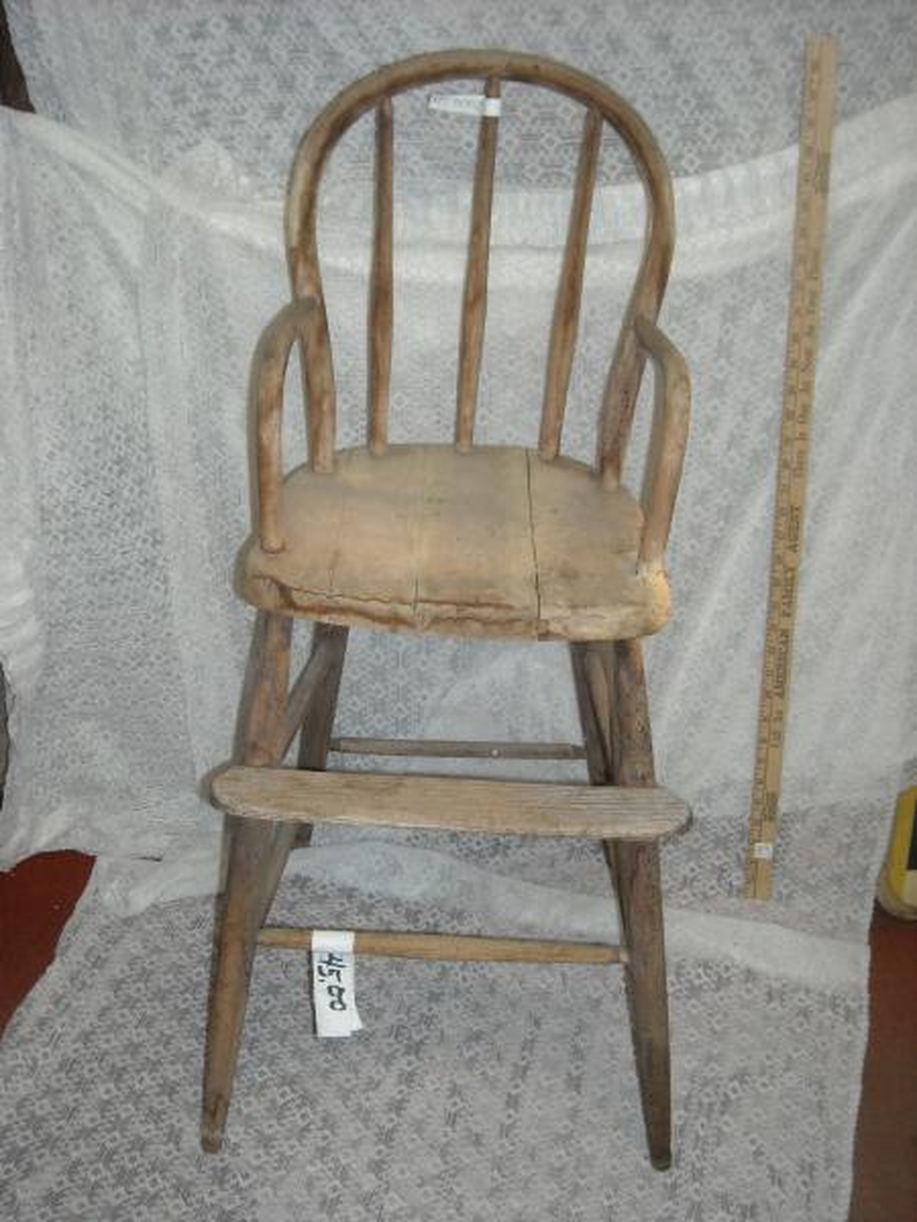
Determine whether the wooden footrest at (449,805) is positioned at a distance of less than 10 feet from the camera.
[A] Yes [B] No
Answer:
A
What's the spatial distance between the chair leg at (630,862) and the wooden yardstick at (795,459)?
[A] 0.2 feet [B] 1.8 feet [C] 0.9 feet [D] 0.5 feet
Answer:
B
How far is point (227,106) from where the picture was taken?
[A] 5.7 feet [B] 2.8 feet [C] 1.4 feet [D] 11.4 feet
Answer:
A
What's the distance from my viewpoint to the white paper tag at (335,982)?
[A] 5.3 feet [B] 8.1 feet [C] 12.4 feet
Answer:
A
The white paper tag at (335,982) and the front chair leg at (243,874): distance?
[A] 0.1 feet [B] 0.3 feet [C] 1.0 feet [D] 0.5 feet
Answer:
D
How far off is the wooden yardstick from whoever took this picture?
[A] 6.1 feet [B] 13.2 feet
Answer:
A
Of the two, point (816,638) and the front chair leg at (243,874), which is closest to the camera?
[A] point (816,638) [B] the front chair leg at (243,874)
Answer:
B
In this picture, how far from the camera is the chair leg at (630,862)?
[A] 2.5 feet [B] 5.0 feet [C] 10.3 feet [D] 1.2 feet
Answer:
B
